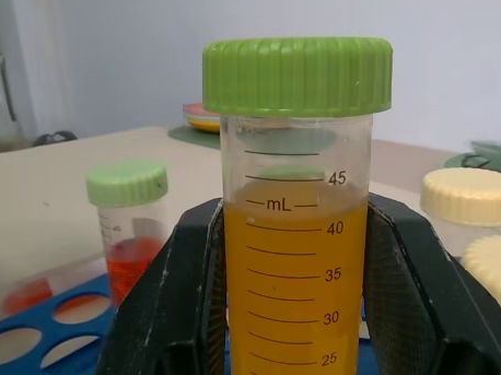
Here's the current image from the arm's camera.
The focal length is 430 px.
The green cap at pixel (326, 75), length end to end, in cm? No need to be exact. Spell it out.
Three centimetres.
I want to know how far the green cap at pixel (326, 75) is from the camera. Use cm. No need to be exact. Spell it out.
Seven centimetres.
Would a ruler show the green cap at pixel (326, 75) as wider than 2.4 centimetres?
No.
